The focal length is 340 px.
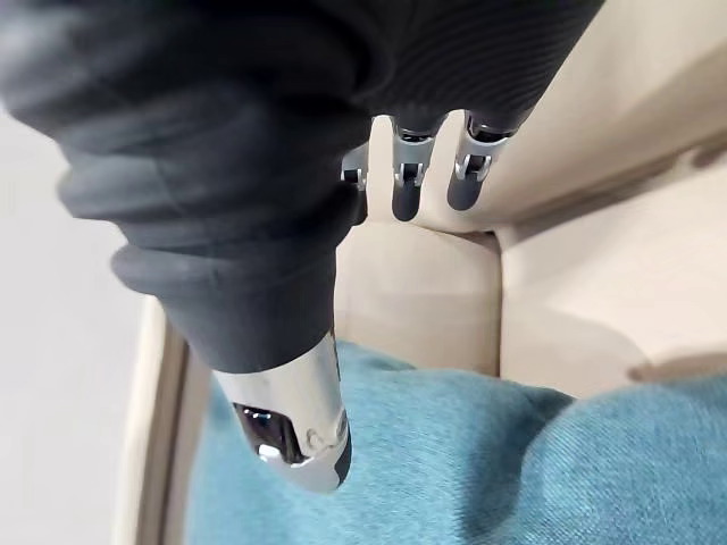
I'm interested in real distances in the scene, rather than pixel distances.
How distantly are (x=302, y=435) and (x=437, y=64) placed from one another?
0.260 ft

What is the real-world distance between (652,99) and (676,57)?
2.6 centimetres

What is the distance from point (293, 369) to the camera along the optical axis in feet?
0.229

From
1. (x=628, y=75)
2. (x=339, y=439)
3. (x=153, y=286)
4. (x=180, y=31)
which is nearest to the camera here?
(x=180, y=31)

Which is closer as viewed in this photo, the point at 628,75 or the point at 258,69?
the point at 258,69

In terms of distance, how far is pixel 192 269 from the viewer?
0.184 ft

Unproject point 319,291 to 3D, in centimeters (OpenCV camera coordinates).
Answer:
(-0.7, 0.1, 6.9)

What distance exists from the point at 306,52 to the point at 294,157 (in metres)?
0.014

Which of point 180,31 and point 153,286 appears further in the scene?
point 153,286

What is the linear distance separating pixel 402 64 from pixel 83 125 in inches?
2.01

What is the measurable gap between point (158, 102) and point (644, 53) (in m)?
0.217

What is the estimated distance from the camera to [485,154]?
14.1 cm

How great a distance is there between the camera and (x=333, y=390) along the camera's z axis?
0.081 m

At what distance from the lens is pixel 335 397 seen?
0.083m

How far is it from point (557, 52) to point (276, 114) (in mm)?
56

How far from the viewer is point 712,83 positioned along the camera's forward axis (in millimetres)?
158

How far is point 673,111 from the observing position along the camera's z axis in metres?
0.179

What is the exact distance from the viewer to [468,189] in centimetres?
16.5

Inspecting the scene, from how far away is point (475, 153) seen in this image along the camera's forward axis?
5.61 inches

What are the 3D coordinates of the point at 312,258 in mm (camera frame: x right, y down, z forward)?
(-8, -5, 64)

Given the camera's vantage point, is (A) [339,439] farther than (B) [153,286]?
Yes

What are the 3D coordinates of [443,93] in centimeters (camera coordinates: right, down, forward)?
(1.8, -4.0, 7.1)

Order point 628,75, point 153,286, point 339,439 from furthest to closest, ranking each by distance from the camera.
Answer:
point 628,75, point 339,439, point 153,286
